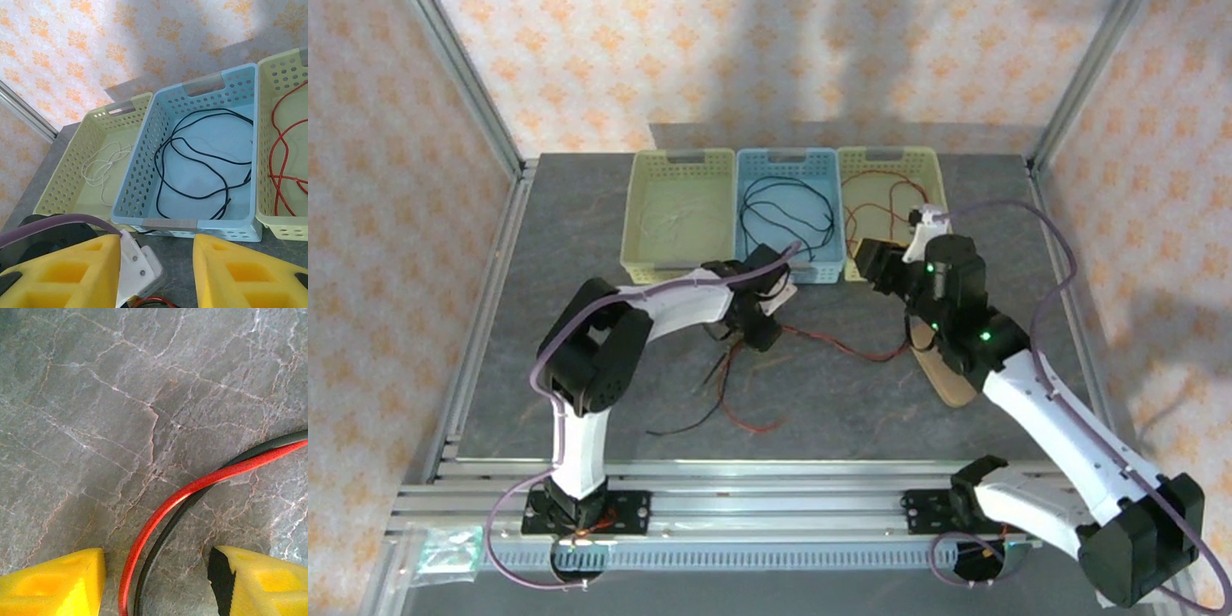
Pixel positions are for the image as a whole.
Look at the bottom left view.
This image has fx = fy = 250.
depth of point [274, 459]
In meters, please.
0.08 m.
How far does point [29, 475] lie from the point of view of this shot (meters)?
0.09 m.
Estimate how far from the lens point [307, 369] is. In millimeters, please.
77 mm.
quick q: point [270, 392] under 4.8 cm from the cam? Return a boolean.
False
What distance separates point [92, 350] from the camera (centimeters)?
8 cm.
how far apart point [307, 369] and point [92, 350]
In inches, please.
3 in.
